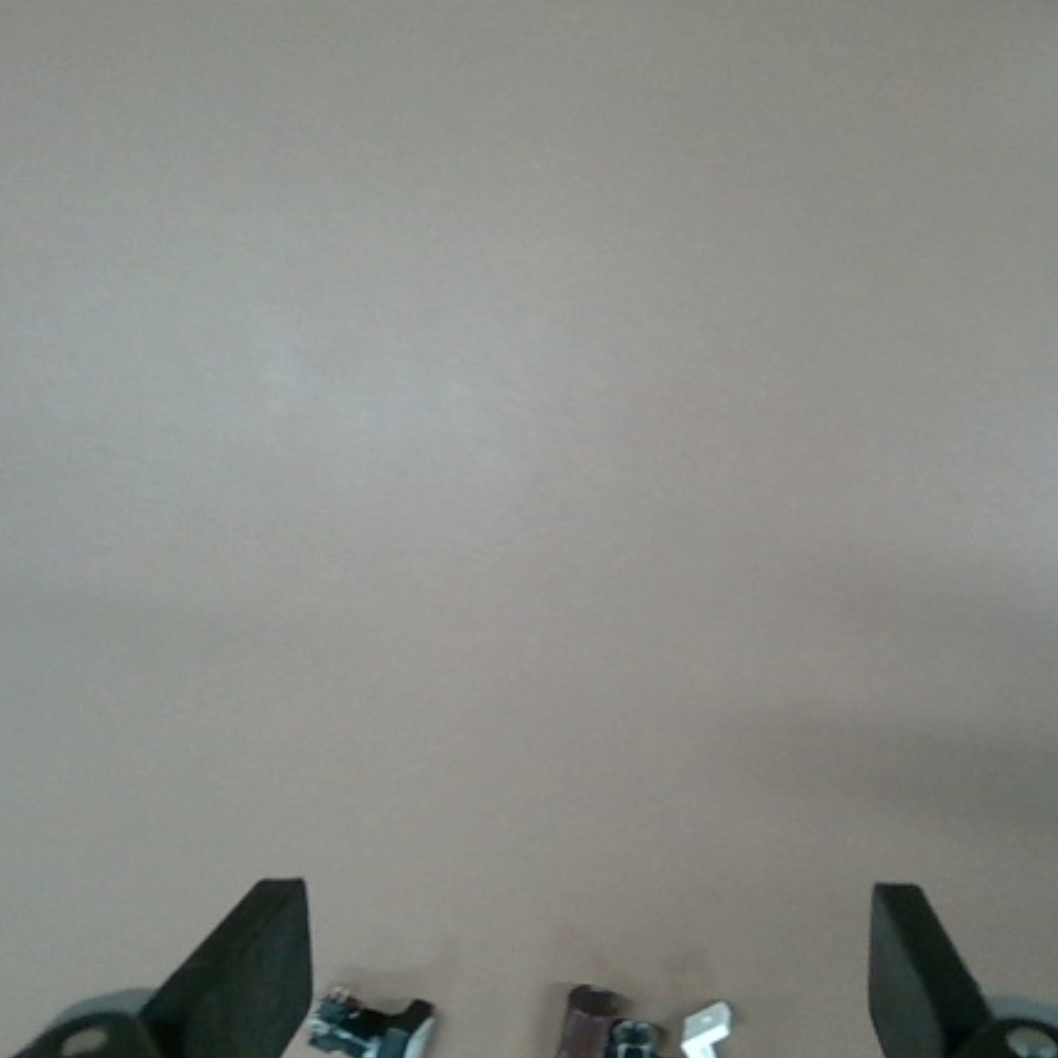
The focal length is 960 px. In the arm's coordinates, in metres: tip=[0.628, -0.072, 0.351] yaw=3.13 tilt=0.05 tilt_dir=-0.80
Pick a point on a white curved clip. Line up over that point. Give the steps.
White curved clip: pixel (704, 1027)
Where the gripper would land: (656, 657)
Gap right in the picture: about 0.023 m
Gap up in the picture: about -0.204 m
Picture right, in the arm's axes = (cos(yaw), sin(yaw)) = (cos(3.13), sin(3.13)) = (-1.000, 0.012)
Picture up, in the arm's axes = (-sin(yaw), cos(yaw)) = (-0.012, -1.000)
Move = gap right * picture right + gap up * picture up = 0.023 * (-1.000, 0.012) + (-0.204) * (-0.012, -1.000) = (-0.021, 0.204) m
New position = tip + move = (0.628, -0.072) + (-0.021, 0.204) = (0.607, 0.132) m
Distance to move = sqrt((-0.021)^2 + 0.204^2) = 0.205 m
Lined up before moving (within 0.02 m)? 0.205 >= 0.02, so no
